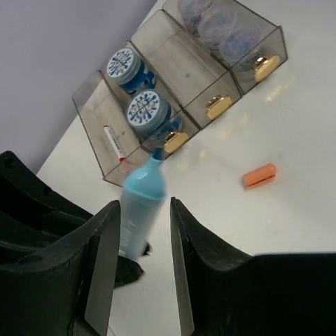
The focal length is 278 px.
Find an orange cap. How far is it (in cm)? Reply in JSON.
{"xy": [260, 175], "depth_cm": 34.2}
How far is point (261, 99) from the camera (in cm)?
39.5
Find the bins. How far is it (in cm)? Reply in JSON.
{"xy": [186, 67], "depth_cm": 49.0}
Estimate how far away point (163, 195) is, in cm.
14.5
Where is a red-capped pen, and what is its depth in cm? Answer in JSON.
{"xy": [114, 143], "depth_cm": 52.2}
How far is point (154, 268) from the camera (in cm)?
39.6
